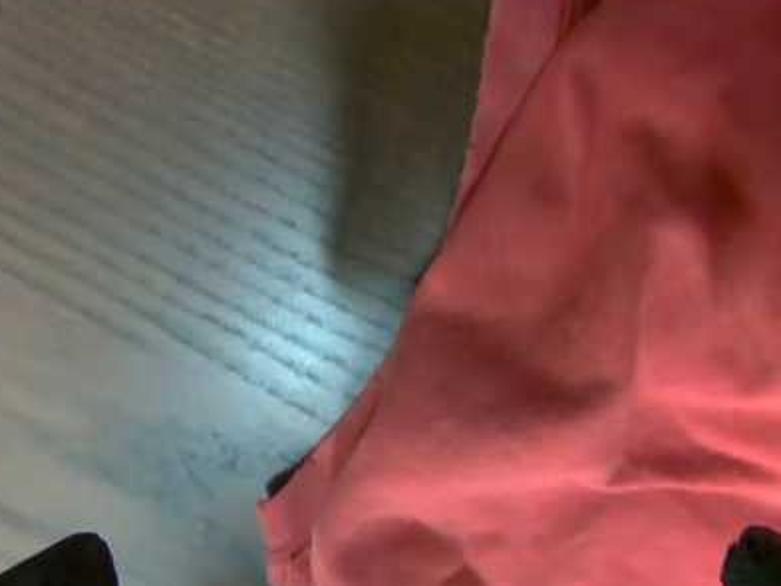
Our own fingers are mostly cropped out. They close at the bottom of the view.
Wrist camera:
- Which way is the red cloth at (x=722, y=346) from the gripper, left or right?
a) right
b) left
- a
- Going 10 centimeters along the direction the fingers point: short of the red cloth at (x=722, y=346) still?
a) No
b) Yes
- a
